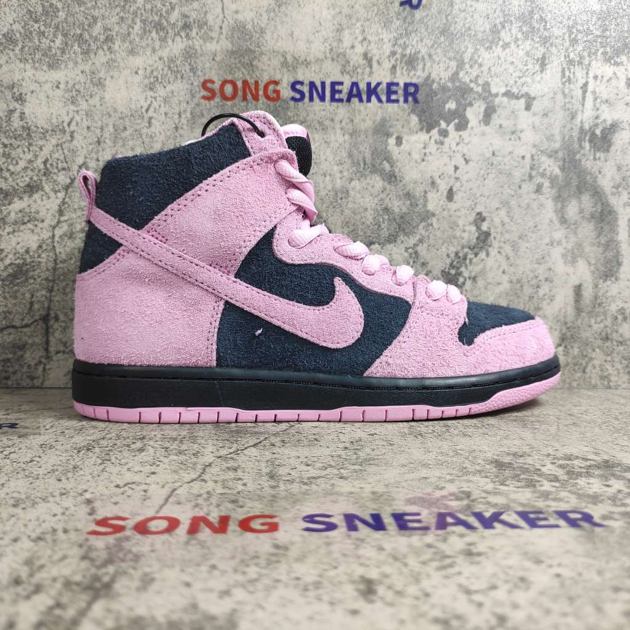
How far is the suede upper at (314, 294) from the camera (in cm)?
36.8
